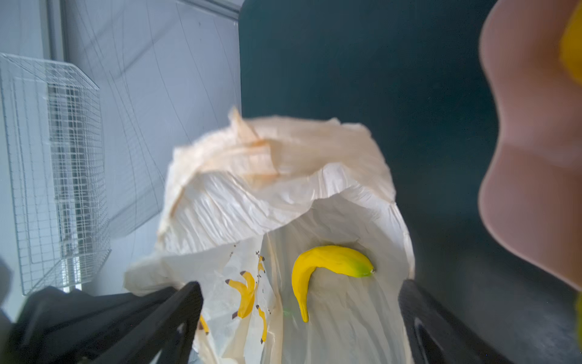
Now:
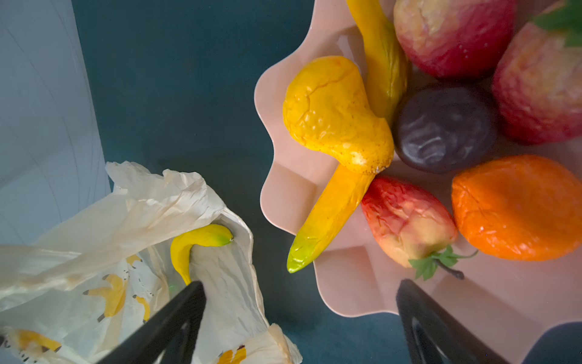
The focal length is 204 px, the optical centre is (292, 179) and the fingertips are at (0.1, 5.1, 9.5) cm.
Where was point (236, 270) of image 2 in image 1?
[372, 317]
